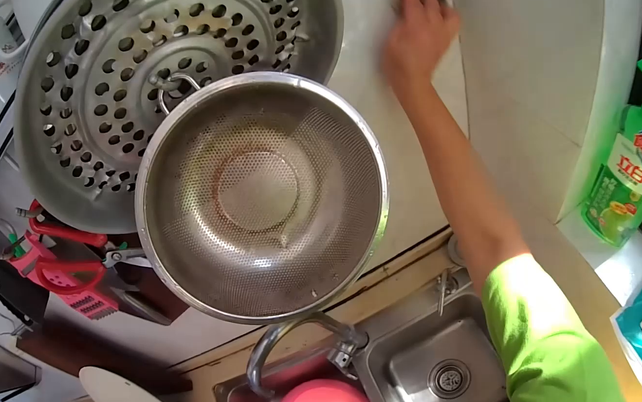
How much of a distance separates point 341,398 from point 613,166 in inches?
29.46

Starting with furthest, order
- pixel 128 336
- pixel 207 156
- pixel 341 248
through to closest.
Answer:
pixel 128 336
pixel 341 248
pixel 207 156

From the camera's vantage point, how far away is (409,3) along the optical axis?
0.864ft

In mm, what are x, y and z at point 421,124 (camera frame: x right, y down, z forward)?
(109, -84, 308)

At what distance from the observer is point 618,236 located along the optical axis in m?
0.245

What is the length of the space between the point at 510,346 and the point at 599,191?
0.245m

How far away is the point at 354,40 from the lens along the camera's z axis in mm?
323

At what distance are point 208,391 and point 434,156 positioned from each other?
2.462 feet

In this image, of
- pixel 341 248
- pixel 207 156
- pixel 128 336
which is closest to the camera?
pixel 207 156

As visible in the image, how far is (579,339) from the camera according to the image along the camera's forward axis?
0.446ft

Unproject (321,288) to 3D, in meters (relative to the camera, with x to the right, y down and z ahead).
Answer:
(0.000, 0.078, 0.261)

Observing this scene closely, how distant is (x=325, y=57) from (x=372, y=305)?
0.547m

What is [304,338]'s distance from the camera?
639 mm

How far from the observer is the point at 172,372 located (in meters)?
0.606

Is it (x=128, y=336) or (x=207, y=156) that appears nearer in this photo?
(x=207, y=156)

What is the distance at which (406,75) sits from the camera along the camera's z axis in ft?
0.973

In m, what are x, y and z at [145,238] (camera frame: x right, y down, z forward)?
(-0.126, 0.026, 0.187)

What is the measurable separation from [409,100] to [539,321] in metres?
0.255

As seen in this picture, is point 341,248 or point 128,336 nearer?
point 341,248

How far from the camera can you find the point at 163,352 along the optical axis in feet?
1.930

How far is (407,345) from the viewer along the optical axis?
2.268ft

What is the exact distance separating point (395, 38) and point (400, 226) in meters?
0.379
